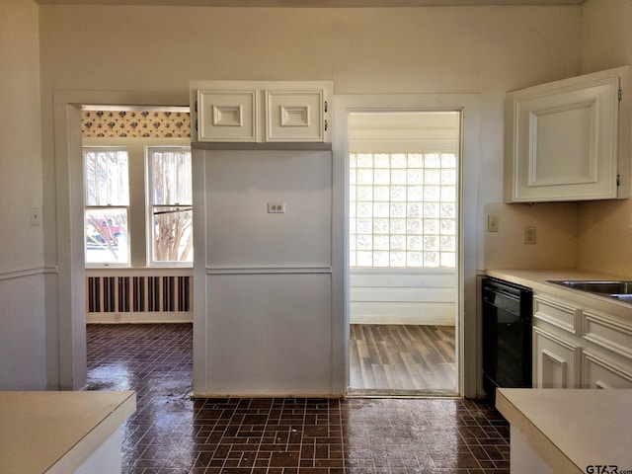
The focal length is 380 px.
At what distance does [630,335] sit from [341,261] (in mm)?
1628

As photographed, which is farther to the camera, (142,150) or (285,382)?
(142,150)

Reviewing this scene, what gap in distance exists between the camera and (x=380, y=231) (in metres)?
4.88

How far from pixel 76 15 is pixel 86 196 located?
9.10ft

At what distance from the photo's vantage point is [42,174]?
2.72m

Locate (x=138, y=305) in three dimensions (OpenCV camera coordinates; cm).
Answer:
(-227, 88, 486)

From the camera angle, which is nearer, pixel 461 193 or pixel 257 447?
pixel 257 447

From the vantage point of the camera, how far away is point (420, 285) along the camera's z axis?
4.78 meters

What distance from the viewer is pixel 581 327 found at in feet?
5.92

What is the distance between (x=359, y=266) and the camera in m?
4.84

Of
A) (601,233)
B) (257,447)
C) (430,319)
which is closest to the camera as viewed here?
(257,447)

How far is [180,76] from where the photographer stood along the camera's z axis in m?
2.70

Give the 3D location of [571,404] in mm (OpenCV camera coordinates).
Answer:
(497, 326, 739)

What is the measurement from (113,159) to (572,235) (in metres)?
5.05

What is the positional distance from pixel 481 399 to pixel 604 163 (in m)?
1.73

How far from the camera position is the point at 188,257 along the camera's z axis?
16.4ft

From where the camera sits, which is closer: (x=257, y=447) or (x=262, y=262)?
(x=257, y=447)

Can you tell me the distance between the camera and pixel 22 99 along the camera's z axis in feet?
8.36

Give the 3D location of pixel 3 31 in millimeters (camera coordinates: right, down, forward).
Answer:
(-1990, -1311, 2416)

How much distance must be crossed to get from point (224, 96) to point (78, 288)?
181cm

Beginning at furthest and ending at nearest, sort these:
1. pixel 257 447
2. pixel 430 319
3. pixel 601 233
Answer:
pixel 430 319
pixel 601 233
pixel 257 447

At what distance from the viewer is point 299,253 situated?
2723 millimetres

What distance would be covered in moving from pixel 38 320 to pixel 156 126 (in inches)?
114
